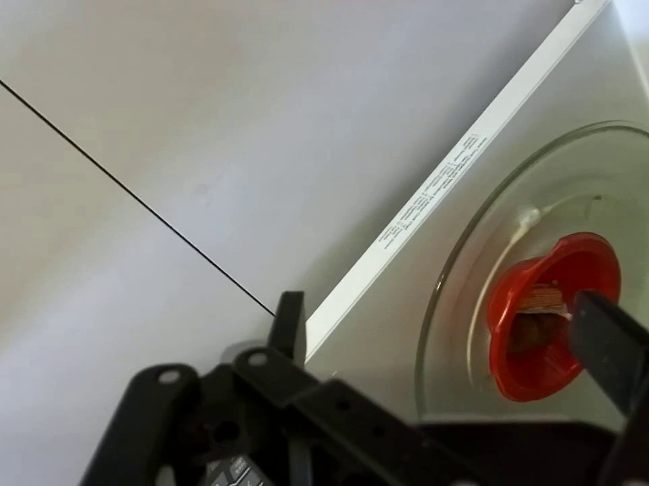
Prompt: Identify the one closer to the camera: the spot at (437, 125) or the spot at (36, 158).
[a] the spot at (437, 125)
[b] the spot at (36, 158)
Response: b

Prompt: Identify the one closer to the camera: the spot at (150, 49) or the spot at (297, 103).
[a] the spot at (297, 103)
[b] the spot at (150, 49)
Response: b

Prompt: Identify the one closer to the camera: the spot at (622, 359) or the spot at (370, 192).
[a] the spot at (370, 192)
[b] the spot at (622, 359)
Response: b

